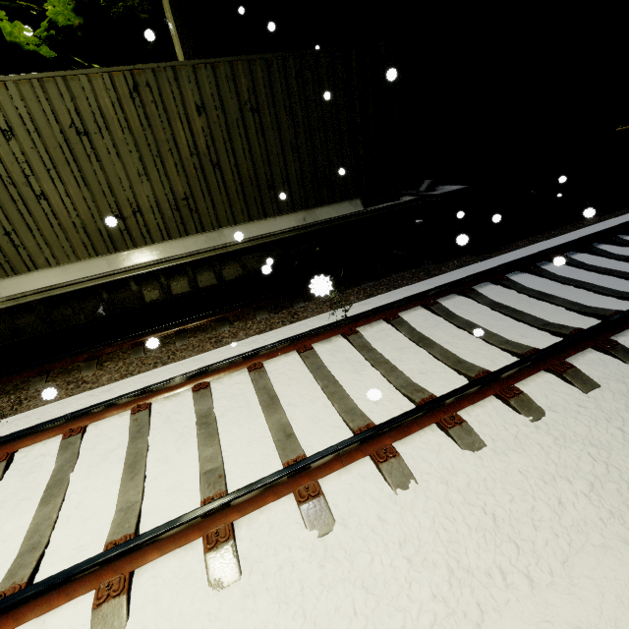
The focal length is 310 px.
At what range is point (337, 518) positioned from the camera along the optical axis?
251 centimetres

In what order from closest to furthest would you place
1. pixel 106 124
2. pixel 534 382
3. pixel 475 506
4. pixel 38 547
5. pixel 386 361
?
pixel 475 506, pixel 38 547, pixel 534 382, pixel 386 361, pixel 106 124

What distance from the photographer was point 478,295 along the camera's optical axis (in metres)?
5.30

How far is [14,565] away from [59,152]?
192 inches

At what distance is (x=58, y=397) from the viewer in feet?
16.2

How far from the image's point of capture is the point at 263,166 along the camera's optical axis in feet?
17.9

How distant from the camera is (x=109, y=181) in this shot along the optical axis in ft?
15.7

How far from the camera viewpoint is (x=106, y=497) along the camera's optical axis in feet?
9.95

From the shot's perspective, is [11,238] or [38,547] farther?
[11,238]

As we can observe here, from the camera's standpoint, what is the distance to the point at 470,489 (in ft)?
8.47

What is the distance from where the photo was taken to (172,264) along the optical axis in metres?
5.30

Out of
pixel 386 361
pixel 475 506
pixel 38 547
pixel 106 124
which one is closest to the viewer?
pixel 475 506

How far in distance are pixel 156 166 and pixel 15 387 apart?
434cm

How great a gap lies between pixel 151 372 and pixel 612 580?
563 cm

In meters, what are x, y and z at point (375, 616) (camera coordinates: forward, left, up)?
(2.02, -0.39, -1.94)

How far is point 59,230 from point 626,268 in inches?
369

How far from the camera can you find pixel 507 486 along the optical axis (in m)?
2.56

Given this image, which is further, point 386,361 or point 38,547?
point 386,361

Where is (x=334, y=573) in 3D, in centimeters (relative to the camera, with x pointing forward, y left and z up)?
(221, -14, -182)

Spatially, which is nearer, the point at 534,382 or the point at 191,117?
the point at 534,382

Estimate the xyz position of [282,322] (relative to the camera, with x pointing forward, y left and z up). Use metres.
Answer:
(5.97, 0.61, -0.16)

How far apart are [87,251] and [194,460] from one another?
12.6 ft

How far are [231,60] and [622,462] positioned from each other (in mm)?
6699
